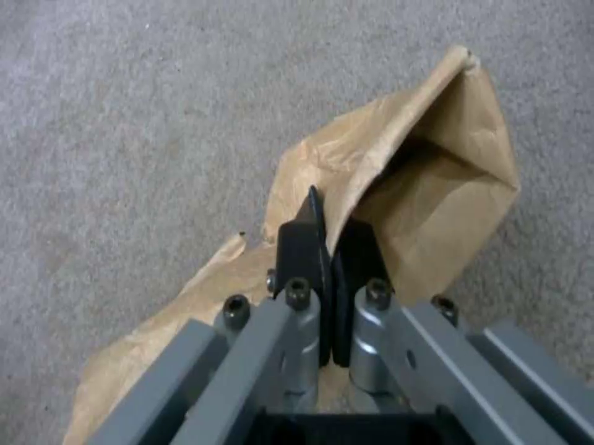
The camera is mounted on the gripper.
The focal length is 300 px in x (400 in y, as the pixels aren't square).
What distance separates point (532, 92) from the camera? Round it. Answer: approximately 16 centimetres
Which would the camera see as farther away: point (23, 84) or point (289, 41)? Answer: point (23, 84)
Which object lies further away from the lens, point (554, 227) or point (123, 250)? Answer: point (123, 250)
